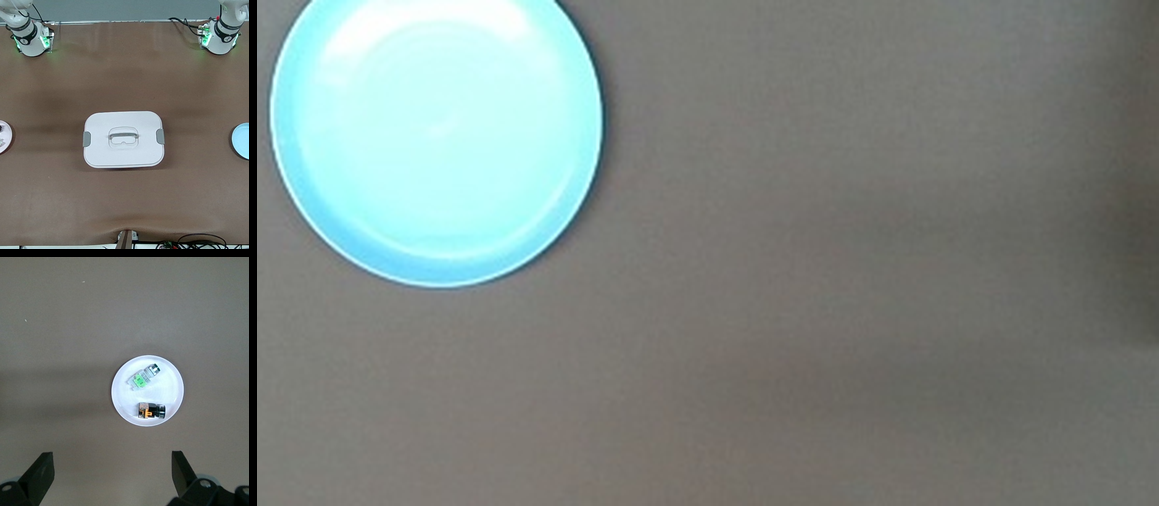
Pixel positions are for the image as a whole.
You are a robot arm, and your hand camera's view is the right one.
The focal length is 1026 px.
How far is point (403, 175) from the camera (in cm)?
58.6
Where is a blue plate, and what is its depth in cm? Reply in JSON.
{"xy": [432, 115], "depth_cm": 57.8}
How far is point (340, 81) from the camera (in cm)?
57.6
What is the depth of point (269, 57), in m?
0.582
